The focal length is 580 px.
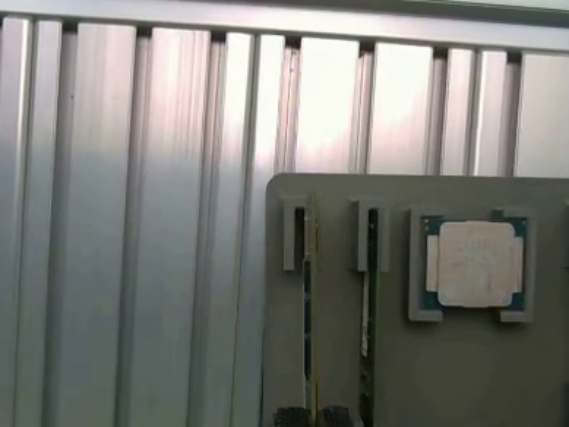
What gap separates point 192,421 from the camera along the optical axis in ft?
1.00

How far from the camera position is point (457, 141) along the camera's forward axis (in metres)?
0.32

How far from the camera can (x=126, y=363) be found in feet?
1.00

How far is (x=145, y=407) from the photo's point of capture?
0.996 feet

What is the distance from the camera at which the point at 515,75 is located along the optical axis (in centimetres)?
32.0

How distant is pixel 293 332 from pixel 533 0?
0.22 metres

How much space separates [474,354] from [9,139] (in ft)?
0.90

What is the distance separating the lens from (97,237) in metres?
0.31

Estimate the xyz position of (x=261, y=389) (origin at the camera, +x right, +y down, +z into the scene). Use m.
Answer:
(-0.013, 0.095, 0.306)

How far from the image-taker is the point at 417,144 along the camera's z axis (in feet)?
1.03

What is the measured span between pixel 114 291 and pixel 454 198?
7.36 inches

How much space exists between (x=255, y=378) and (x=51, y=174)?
0.15 metres

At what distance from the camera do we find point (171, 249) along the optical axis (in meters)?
0.31

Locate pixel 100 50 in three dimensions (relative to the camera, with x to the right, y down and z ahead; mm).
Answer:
(-99, -87, 313)

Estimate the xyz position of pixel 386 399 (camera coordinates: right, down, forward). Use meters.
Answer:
(0.054, 0.098, 0.298)

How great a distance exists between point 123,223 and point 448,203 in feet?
0.56

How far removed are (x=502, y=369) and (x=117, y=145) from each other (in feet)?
0.78

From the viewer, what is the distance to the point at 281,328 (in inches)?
11.78
